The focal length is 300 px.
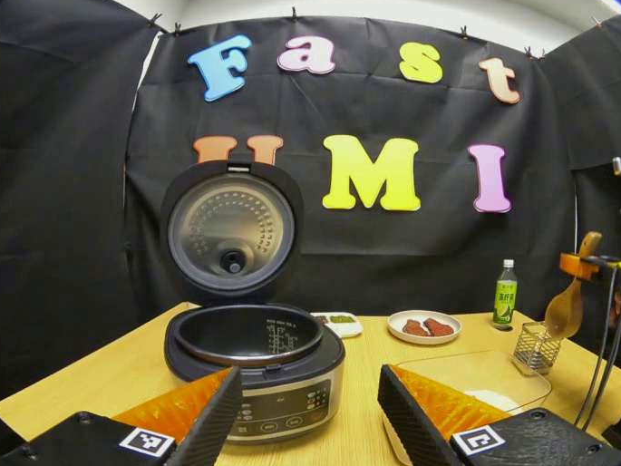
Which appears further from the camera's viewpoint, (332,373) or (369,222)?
(369,222)

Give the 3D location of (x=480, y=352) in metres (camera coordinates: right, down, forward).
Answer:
(0.389, 0.307, 0.526)

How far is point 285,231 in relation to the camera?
0.462m

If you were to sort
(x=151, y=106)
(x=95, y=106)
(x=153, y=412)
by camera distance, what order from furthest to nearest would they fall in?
1. (x=151, y=106)
2. (x=95, y=106)
3. (x=153, y=412)

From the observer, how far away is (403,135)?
0.998 metres

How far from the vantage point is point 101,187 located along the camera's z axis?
803mm

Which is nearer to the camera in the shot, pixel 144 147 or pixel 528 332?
pixel 528 332

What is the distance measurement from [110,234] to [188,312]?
2.270ft

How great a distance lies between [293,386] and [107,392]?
347 millimetres

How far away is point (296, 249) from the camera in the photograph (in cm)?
47.1

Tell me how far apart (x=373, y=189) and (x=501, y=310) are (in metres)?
0.631

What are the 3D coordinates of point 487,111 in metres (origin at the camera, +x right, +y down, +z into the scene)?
(0.727, -0.585, 0.938)

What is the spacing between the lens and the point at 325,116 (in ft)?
3.276

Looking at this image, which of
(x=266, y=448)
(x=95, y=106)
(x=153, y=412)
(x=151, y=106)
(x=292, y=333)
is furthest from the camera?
(x=151, y=106)

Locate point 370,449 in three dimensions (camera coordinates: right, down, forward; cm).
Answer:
(7.3, 30.6, 25.8)

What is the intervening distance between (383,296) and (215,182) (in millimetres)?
786

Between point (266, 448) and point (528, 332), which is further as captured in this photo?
point (528, 332)

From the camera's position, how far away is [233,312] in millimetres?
426

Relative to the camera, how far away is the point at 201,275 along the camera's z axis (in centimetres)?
42.7

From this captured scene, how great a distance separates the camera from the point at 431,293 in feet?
3.198

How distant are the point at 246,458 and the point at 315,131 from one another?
1057 millimetres

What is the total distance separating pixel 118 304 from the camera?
2.767 feet

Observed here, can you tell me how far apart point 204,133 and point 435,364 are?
1.084m
